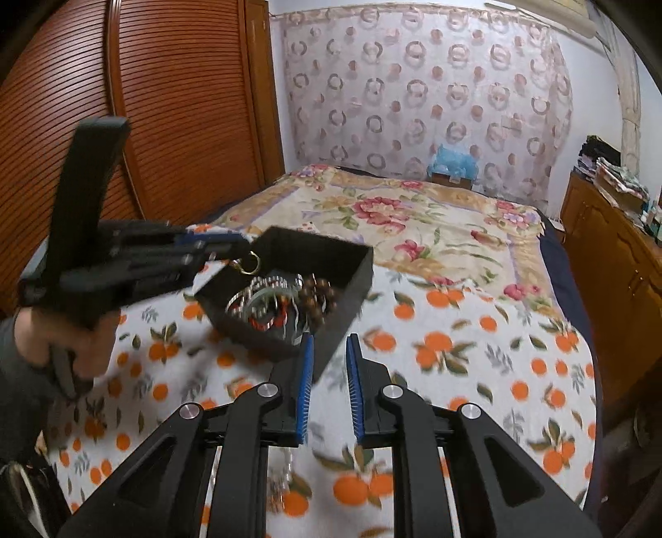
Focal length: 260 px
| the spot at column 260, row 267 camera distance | 29.1 cm |
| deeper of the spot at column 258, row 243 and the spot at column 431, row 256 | the spot at column 431, row 256 |
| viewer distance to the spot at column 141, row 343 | 24.0 cm |
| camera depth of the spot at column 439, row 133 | 155.3 cm |
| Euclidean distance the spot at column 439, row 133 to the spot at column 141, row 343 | 204.5 cm |
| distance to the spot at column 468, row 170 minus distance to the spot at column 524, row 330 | 132.7 cm |
